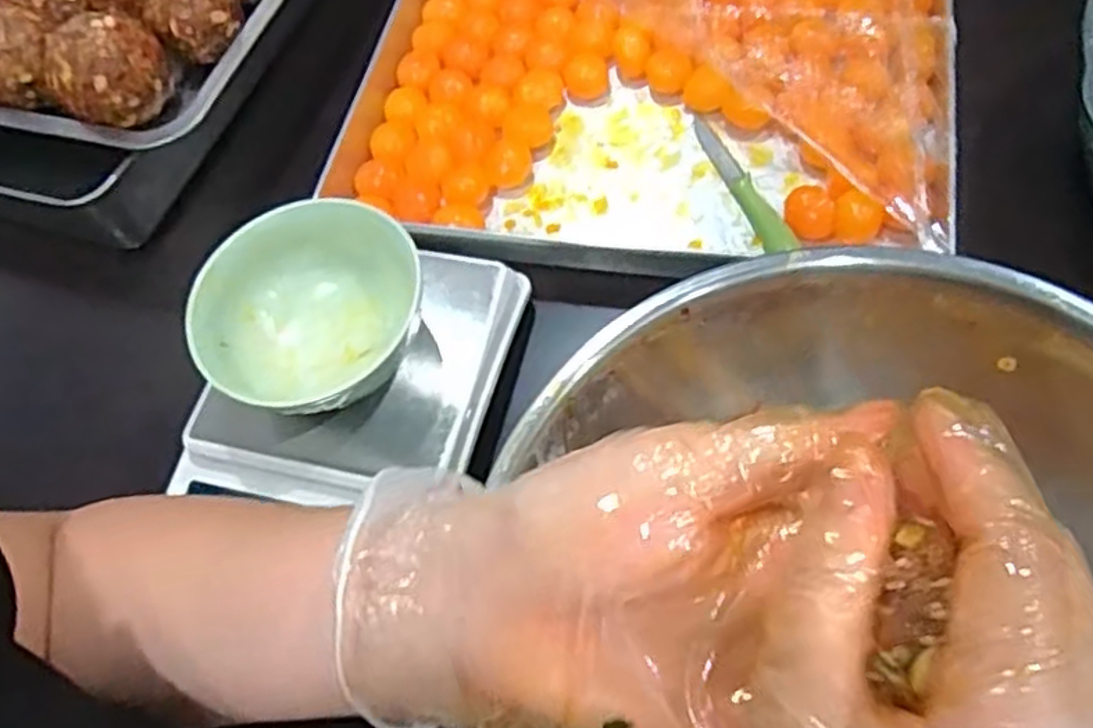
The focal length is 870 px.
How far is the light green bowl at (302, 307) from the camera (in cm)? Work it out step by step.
Endpoints: (185, 305), (419, 305)
True size ≈ 11.9 cm
Size in the image = 419 - 185 = 234 px
Depth = focal length × true size / size in the image = 870 × 11.9 / 234 = 44.2 cm
